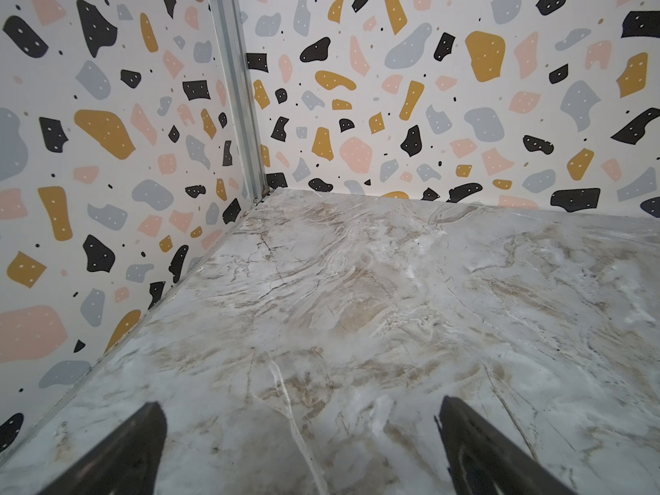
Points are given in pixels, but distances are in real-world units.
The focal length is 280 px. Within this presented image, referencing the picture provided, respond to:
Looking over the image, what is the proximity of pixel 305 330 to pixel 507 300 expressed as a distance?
0.21 metres

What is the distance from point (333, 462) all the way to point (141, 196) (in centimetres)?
34.5

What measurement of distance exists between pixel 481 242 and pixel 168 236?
0.43 meters

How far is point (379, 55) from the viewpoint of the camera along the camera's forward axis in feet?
1.36

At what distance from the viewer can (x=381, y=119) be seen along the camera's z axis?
458 millimetres

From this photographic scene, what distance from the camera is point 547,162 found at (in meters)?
0.44

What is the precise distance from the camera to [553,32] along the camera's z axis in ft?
1.21

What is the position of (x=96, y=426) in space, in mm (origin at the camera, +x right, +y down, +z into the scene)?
(-183, 131, 197)

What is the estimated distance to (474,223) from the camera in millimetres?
416

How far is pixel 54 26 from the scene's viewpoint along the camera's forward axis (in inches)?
9.17

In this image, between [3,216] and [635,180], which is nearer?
[3,216]

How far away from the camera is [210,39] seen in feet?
1.38

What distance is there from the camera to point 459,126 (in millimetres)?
439

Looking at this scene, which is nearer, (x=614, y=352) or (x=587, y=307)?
(x=614, y=352)

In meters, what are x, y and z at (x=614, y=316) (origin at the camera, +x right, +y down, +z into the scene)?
(0.262, 0.060, 0.283)

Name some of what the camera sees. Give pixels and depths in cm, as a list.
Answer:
- patterned walls (41, 171): 23.2 cm

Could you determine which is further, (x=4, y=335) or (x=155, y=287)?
(x=155, y=287)

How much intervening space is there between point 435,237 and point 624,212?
283 millimetres
